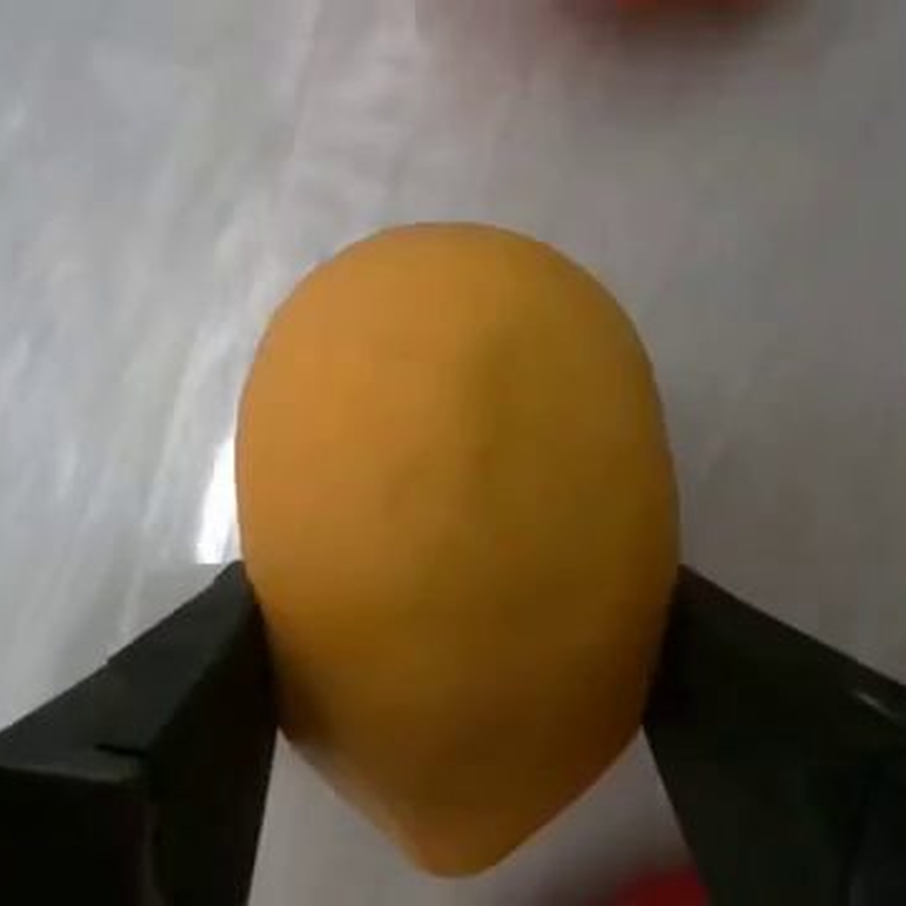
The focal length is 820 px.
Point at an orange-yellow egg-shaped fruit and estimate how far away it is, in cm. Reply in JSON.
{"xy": [451, 504], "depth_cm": 7.6}
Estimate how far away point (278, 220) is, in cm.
15.0
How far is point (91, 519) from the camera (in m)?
0.147
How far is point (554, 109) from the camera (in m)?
0.150
